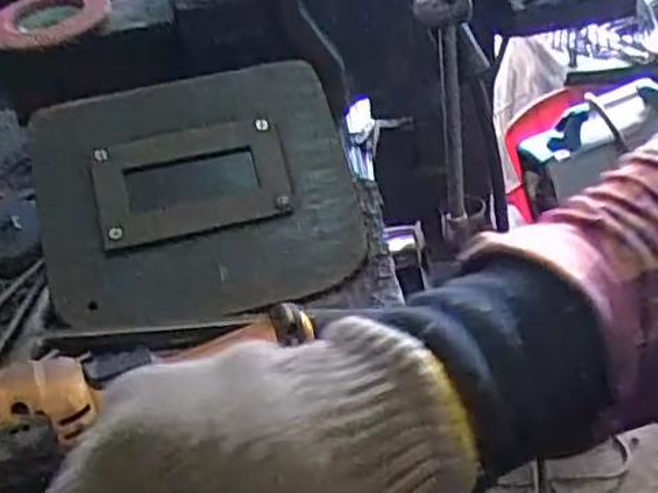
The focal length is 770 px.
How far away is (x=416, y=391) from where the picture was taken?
0.220m

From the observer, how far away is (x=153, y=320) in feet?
1.682

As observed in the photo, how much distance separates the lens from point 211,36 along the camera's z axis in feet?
1.948

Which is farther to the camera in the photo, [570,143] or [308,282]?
[570,143]

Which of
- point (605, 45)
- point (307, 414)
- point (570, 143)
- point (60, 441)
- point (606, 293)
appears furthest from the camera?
point (605, 45)

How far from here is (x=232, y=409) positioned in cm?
20.5

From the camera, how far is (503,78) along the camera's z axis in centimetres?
181.5

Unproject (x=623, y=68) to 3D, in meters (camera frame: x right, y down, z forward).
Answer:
(0.619, -0.374, 1.598)

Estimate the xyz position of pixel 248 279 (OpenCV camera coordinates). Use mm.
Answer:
(-54, 23, 523)

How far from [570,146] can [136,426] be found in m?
1.326

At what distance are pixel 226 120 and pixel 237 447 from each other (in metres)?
0.390

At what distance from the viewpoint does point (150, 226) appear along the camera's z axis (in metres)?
0.535

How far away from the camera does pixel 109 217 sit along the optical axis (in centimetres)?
53.5

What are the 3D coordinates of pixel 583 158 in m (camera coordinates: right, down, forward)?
(0.475, -0.164, 1.420)

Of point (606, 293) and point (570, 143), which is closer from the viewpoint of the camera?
point (606, 293)

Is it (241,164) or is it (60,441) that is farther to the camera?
(241,164)

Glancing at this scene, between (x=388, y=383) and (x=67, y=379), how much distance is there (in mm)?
250

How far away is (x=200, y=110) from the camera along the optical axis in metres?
0.555

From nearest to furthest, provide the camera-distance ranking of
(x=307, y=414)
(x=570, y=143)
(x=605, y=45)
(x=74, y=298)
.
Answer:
1. (x=307, y=414)
2. (x=74, y=298)
3. (x=570, y=143)
4. (x=605, y=45)

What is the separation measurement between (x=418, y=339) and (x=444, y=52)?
52.8 cm

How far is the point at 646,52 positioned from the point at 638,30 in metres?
0.051

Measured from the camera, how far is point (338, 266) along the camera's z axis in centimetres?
53.6

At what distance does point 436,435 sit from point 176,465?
0.072 metres
